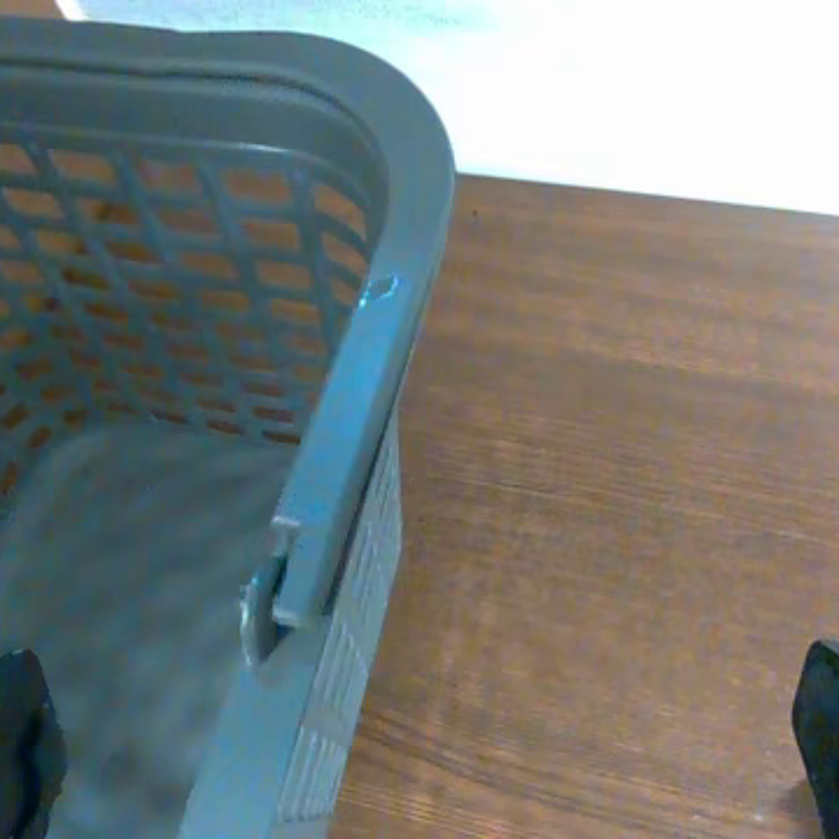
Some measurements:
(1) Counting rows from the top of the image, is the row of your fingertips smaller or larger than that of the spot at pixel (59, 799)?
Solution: smaller
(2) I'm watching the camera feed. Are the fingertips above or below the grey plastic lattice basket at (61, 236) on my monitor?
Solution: below
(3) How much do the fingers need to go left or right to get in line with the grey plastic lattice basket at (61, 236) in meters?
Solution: 0.164 m to the left
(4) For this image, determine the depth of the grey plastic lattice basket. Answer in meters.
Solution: 0.335 m
